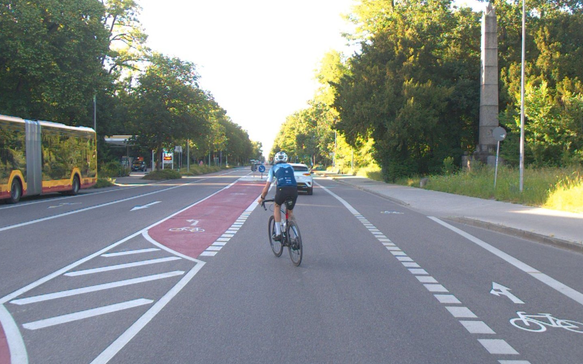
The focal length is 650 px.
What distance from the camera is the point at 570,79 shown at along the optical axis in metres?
42.0

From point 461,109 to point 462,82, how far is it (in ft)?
9.27

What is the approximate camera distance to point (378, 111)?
4415cm

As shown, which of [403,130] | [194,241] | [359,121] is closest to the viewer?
[194,241]

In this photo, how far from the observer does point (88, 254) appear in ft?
35.4

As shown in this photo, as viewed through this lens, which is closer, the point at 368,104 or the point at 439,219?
the point at 439,219

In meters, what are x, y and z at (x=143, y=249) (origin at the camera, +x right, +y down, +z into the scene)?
(-2.58, 1.12, 11.46)

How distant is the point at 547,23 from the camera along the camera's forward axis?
4294cm

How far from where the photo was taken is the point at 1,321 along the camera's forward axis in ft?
20.7

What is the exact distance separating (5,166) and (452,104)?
32.5 meters

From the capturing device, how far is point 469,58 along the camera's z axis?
4903 cm

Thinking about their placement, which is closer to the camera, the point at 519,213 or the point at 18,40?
the point at 519,213

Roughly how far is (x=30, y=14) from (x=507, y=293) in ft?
111

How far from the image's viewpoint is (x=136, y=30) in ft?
223

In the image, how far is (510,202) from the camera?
998 inches

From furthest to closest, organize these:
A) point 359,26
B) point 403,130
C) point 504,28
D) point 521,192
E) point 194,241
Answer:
1. point 359,26
2. point 504,28
3. point 403,130
4. point 521,192
5. point 194,241

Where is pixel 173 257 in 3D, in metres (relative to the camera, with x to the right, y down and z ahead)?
(-1.89, 1.16, 10.59)

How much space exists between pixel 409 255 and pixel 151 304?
5599 mm

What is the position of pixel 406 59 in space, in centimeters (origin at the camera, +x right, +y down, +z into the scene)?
(840, -854, 4705)

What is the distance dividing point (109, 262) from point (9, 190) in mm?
16838

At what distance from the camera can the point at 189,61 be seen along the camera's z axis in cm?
6176

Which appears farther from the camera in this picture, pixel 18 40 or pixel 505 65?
pixel 505 65

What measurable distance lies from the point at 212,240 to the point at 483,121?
3523 cm
